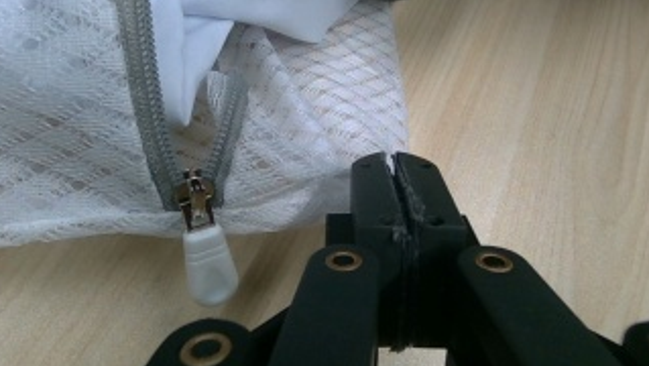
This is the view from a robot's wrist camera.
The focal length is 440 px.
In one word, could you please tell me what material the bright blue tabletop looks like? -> The tabletop isn't bright blue but light tan, and it looks like wood.
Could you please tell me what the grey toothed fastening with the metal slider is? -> A zipper.
depth check: pixel 269,114 vs the grey zipper @ 137,72, which is farther
Answer in a sentence. -> Pixel 269,114, it's more distant.
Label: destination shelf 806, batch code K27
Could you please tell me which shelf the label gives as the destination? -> The label gives shelf 806 as the destination.
Tell me the distance between the camera and pixel 121,147. Tell me briefly. -> Maybe 8.5 centimetres.
I want to know how far pixel 237,11 is from the camera. Answer in a sentence. -> The camera is 12.9 centimetres from pixel 237,11.
Looking at this photo, what's the depth of pixel 133,116? Tell me briefly. -> Around 8.2 centimetres.
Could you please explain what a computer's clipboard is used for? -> A clipboard temporarily holds copied or cut data so that it can be pasted somewhere else.
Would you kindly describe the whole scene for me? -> A white mesh bag lies on a light surface with a wood-grain look, with its zipper partly open and smooth white fabric showing inside. A black gripper with brass-coloured rings at its joints reaches in from the bottom, with its jaws close together near the bag.
